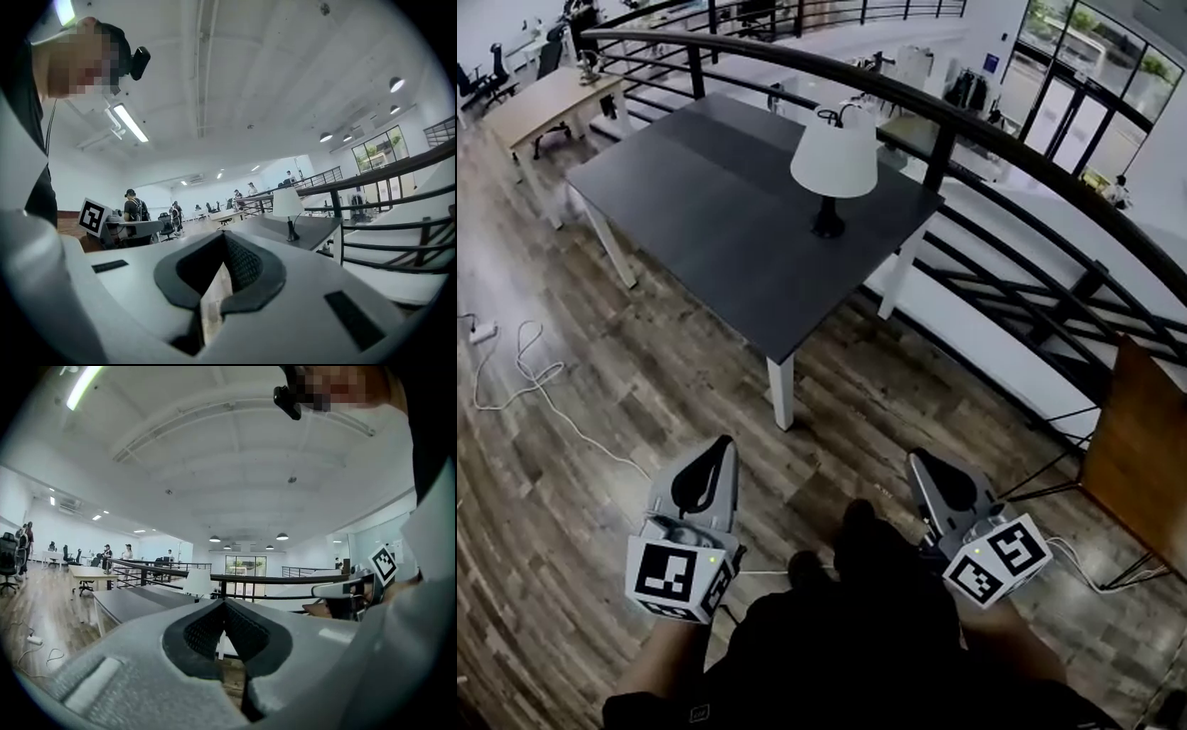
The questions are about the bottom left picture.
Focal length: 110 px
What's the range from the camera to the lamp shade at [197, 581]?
27.5 inches
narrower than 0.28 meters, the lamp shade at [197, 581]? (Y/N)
Y
